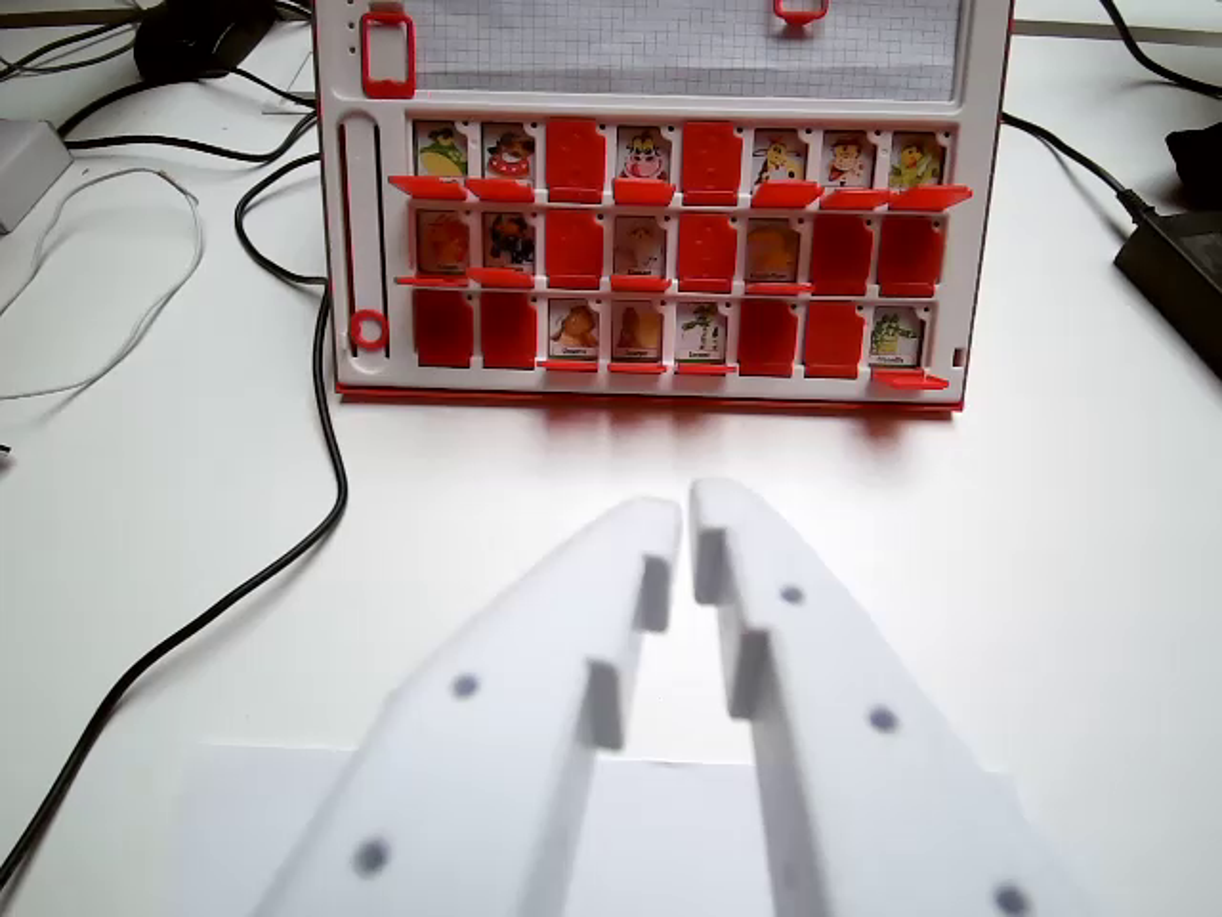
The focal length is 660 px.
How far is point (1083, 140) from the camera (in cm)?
47.8
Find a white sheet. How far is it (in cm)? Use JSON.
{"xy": [249, 803], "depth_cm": 22.8}
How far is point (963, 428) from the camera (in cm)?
32.6
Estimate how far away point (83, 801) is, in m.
0.228
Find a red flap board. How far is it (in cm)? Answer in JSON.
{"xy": [650, 392], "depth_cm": 32.8}
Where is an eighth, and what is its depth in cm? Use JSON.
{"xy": [898, 337], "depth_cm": 32.4}
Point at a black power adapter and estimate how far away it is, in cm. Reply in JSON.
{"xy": [1175, 268], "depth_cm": 35.8}
